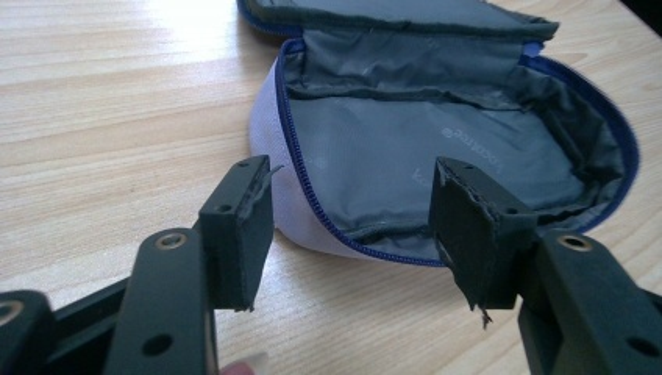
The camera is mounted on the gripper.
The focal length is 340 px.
(1) If I'm looking through this camera, how far away is the blue zip at x=305, y=183? Tell me briefly.
Solution: I'd say 5.3 in.
(2) Order pixel x=224, y=174 and pixel x=86, y=311 by distance to the camera: which is closest? Tell me briefly.
Solution: That would be pixel x=86, y=311.
(3) What is the depth value of pixel x=192, y=250? Tell me briefly.
Solution: Depth: 2.8 in.
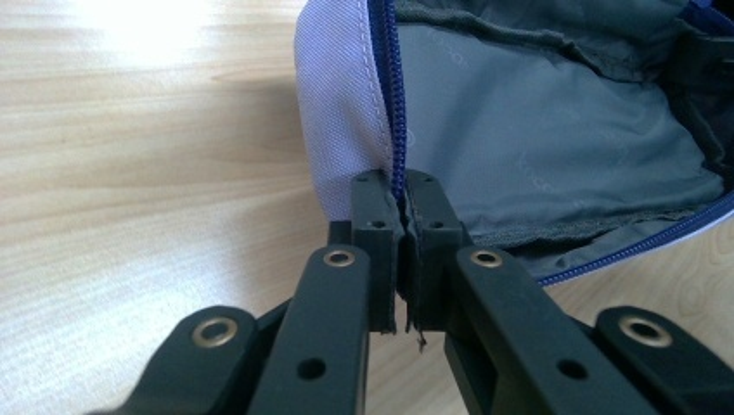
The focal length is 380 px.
(4) If I'm looking through this camera, how far away is pixel x=224, y=172? Tell me briefly.
Solution: I'd say 7.7 in.
(5) Order pixel x=248, y=151 and pixel x=19, y=339 by distance to the camera: which is closest? Tell me briefly.
Solution: That would be pixel x=19, y=339.
(6) What is the depth value of pixel x=243, y=30? Tell me briefly.
Solution: Depth: 10.1 in.
